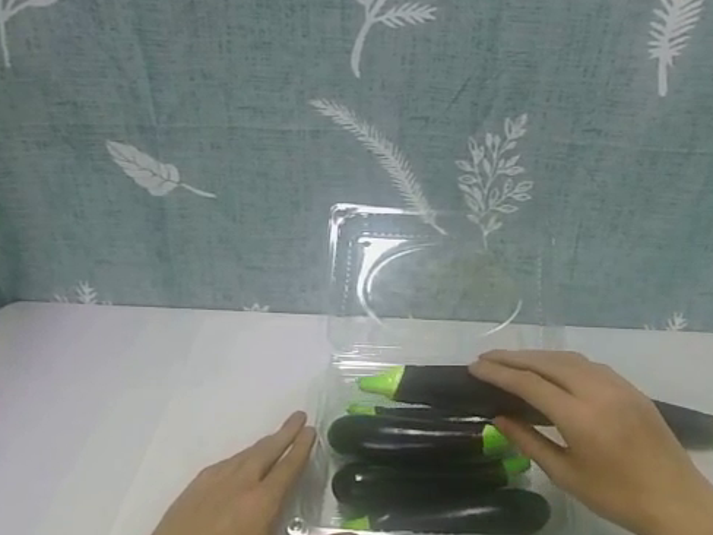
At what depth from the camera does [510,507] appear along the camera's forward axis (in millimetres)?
553

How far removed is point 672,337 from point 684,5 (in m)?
0.361

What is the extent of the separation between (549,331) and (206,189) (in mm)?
378

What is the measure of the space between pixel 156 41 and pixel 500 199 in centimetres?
34.1

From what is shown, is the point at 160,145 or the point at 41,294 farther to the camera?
the point at 41,294

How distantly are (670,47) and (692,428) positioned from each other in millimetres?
371

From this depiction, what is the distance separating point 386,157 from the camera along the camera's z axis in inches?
26.20

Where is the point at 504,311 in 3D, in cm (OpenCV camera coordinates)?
(15.4, 5.1, 72.7)

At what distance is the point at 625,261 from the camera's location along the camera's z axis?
0.689m

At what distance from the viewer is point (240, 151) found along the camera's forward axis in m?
0.672

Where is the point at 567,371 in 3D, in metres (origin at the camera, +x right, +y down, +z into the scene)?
(0.136, 0.074, 0.447)

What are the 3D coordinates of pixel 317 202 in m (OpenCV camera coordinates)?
(-0.037, -0.071, 0.699)

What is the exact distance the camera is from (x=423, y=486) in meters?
0.571

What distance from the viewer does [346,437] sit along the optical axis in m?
0.601

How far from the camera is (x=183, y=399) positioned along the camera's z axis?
2.241ft

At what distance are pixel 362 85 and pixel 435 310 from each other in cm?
26.4

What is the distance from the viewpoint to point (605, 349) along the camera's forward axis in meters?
0.709

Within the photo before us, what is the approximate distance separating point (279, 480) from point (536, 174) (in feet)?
1.240

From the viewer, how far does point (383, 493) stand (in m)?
0.571
